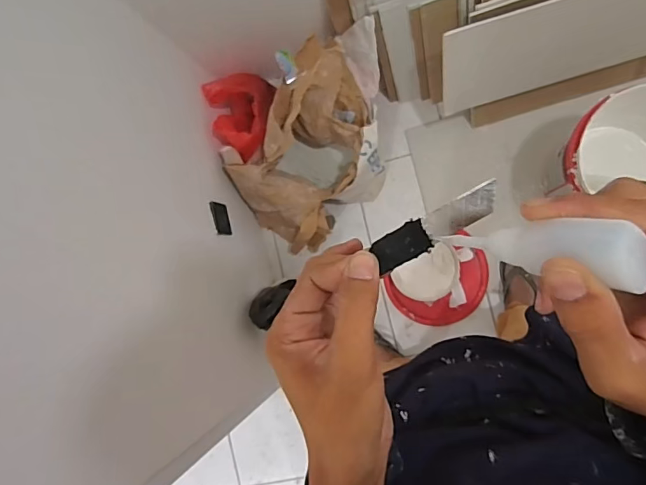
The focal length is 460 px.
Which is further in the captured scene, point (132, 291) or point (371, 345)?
point (132, 291)

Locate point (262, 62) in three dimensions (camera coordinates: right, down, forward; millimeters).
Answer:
(-181, -544, 1393)

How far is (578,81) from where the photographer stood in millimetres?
1319

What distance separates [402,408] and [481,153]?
1.13 meters

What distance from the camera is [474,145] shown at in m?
1.41

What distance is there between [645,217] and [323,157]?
136.2 cm

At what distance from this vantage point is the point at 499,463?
320 mm

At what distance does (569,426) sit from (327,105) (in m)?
1.00

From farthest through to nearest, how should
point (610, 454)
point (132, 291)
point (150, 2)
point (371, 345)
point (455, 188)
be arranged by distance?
1. point (455, 188)
2. point (150, 2)
3. point (132, 291)
4. point (610, 454)
5. point (371, 345)

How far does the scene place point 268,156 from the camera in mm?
1234

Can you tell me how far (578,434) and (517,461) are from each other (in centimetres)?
5.5

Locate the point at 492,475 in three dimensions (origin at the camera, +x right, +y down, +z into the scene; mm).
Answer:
(118, 161, 311)

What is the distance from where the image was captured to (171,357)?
0.92m

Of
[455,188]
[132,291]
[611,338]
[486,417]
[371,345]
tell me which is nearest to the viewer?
[611,338]

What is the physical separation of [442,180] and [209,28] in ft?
2.65

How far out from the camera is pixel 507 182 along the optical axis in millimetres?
1420

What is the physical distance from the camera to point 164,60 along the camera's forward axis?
1198 millimetres

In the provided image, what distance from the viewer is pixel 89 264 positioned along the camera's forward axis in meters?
0.77

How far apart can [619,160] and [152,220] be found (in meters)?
1.20

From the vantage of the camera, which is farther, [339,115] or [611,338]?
[339,115]

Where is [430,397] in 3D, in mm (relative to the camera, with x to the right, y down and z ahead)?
(105, 151, 442)

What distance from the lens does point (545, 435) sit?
340 millimetres

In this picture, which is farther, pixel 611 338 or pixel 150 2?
pixel 150 2
